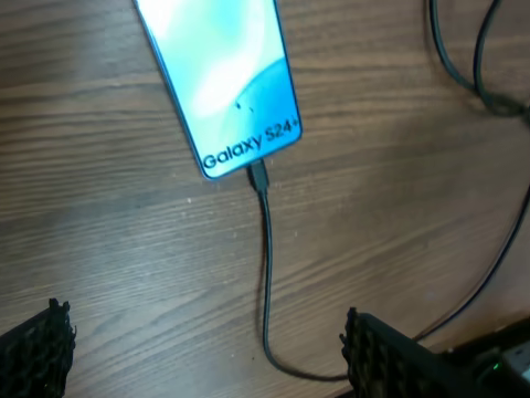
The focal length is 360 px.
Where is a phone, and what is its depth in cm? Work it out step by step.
Position in the image: (216, 40)
Edge pixels: (170, 91), (283, 47)
Span in the image = √((283 − 170)² + (91 − 47)²) = 121 px
Physical span ≈ 7.4 cm
Depth = focal length × physical span ÷ span in the image = 360 × 7.4 ÷ 121 = 22.0 cm
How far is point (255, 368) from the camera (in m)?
0.342
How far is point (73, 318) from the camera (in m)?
0.253
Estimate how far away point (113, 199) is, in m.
0.227
